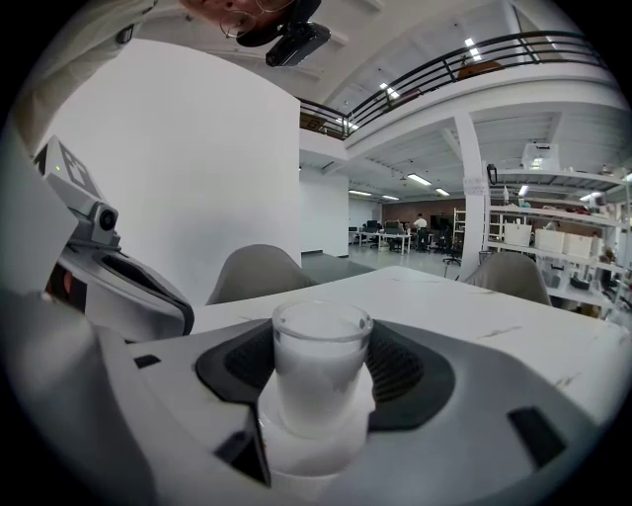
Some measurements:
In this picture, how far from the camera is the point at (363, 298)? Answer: The point at (363, 298) is at a depth of 11.5 inches.
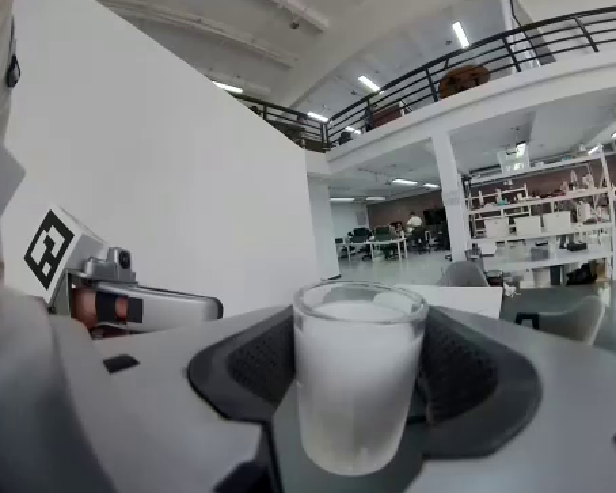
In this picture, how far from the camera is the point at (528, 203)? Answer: The point at (528, 203) is at a depth of 62.5 inches.
